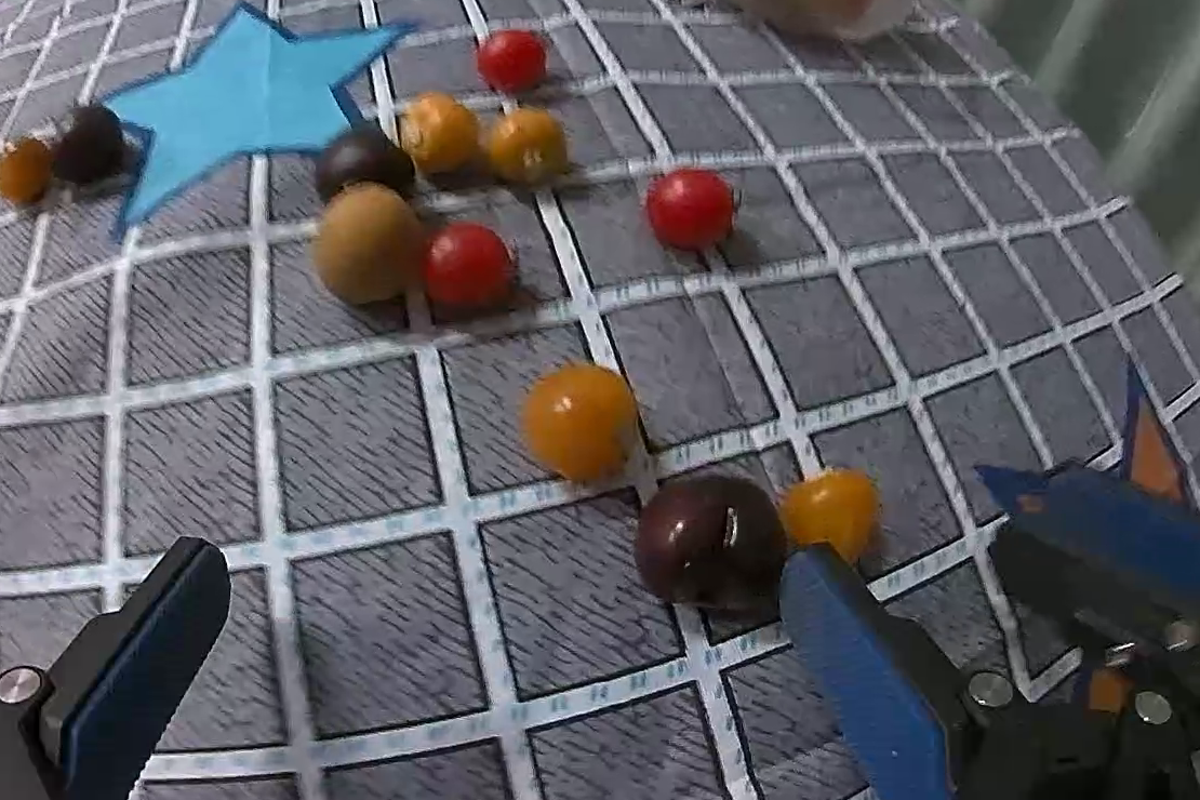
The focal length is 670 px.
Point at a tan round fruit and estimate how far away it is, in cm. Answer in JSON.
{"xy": [372, 236], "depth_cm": 14.5}
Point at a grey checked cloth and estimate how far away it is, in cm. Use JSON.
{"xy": [450, 773], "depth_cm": 10.5}
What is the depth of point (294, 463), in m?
0.138
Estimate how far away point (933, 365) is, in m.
0.153
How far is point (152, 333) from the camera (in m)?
0.154
